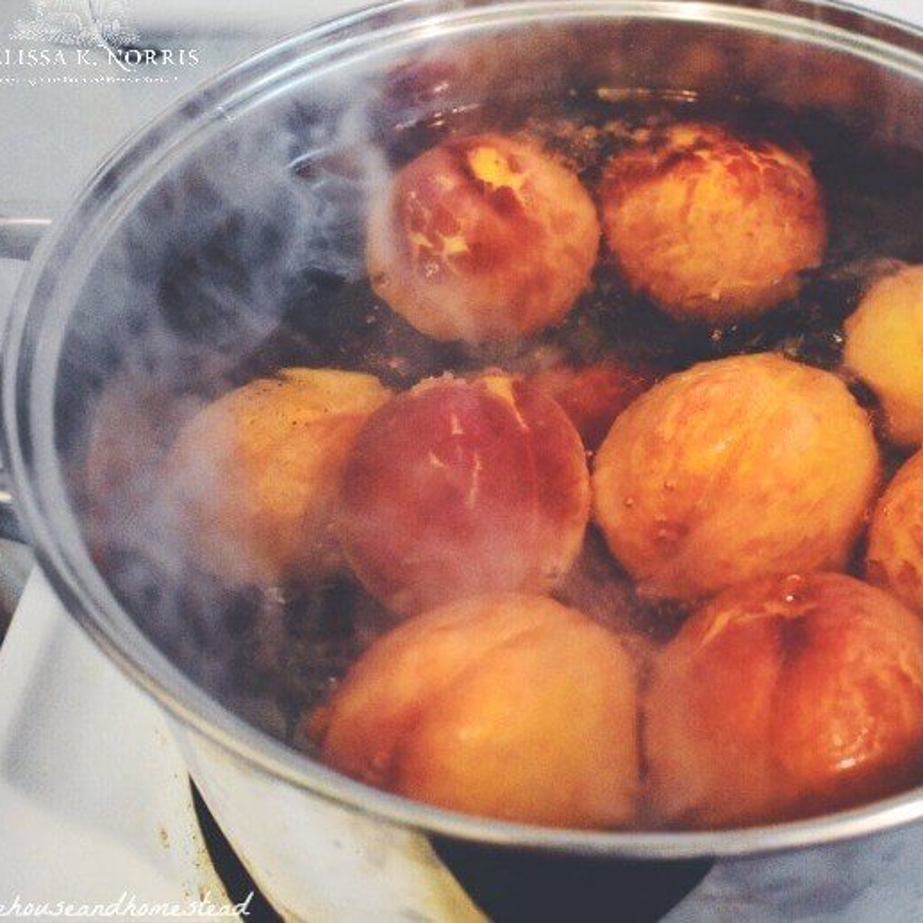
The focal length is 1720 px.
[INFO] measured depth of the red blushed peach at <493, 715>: 0.37 m
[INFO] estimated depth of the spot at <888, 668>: 0.38 m
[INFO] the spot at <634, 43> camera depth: 0.52 m
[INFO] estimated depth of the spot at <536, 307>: 0.48 m
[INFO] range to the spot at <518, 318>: 0.48 m
